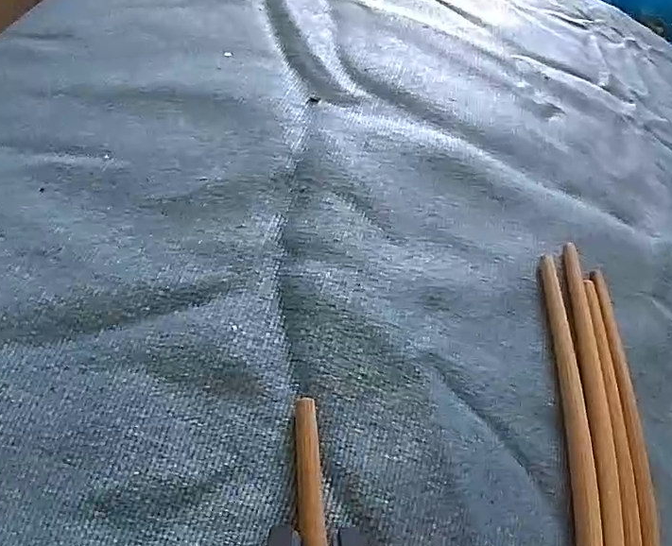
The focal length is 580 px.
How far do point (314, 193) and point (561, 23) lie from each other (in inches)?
11.37

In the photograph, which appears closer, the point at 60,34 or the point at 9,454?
the point at 9,454

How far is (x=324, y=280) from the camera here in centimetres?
16.6

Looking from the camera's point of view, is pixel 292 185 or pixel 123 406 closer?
pixel 123 406

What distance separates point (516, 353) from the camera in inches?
6.70

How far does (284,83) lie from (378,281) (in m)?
0.098

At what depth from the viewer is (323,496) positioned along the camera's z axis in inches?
5.04

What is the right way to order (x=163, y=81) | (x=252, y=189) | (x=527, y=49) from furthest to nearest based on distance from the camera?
(x=527, y=49), (x=163, y=81), (x=252, y=189)

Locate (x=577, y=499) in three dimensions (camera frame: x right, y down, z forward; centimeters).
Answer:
(6.9, 6.0, 14.4)

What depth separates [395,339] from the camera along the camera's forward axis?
0.527ft

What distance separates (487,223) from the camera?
0.666 feet

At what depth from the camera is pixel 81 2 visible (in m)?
0.230

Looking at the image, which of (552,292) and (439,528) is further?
(552,292)

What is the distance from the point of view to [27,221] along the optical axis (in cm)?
15.2

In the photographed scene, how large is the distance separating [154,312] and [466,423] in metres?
0.088

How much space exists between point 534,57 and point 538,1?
0.110 metres

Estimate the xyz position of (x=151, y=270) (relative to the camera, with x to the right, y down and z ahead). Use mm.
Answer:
(-50, -2, 153)

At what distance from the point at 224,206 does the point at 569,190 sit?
0.145 m

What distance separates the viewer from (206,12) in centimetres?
24.3

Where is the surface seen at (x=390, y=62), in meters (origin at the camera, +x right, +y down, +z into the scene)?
(0.025, -0.097, 0.252)

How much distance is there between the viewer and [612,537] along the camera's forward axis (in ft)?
0.451

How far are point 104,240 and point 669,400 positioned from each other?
19.3cm

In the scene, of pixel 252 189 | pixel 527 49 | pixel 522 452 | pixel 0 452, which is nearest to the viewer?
pixel 0 452
